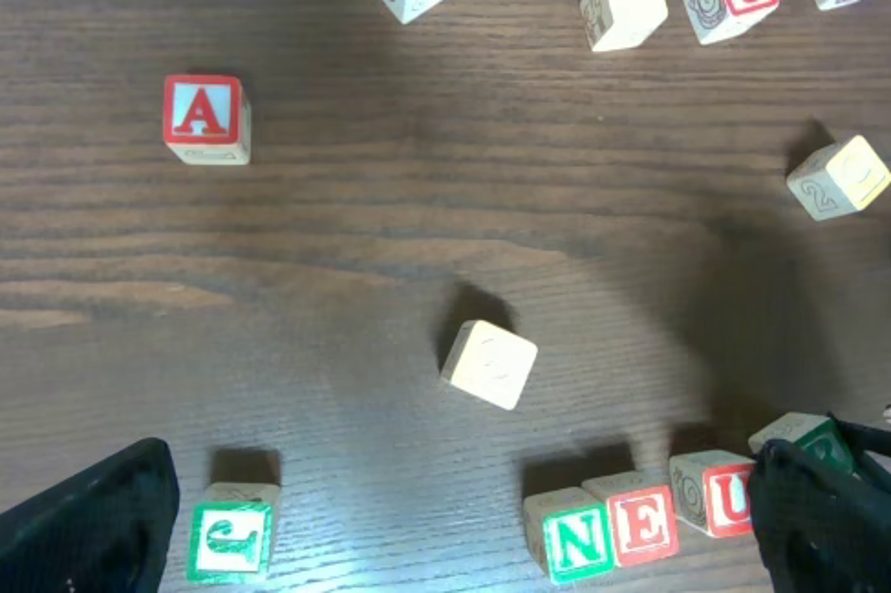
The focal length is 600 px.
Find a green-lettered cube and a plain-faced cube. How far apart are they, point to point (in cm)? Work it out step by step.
Green-lettered cube: at (236, 513), depth ≈ 22.9 cm
Plain-faced cube: at (842, 178), depth ≈ 29.9 cm
Difference across the image ≈ 31.4 cm
Depth difference = 29.9 − 22.9 = 7.0 cm
Total distance = √(difference across the image² + depth difference²) = √(31.4² + 7.0²) = 32.2 cm
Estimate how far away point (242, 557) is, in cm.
22.8
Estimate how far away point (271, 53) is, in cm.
28.4
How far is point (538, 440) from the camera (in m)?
0.286
